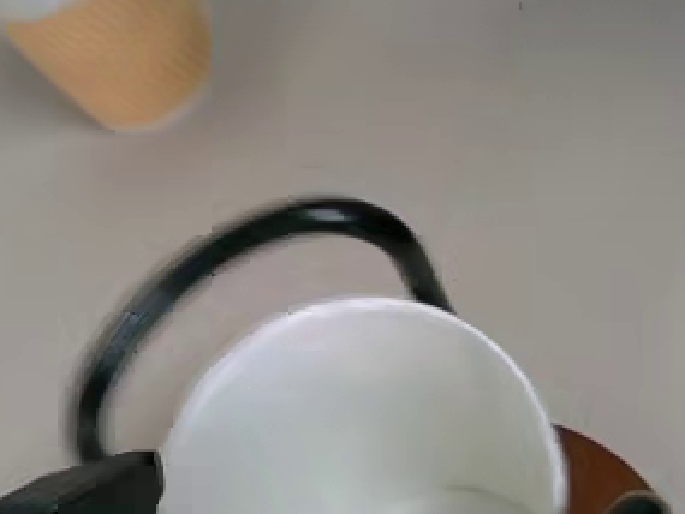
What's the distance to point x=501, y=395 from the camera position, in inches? 6.4
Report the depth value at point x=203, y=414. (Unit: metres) 0.170
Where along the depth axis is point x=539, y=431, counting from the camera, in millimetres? 150
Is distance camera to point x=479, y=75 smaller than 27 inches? yes
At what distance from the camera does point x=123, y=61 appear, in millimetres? 312
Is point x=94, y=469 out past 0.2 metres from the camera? no
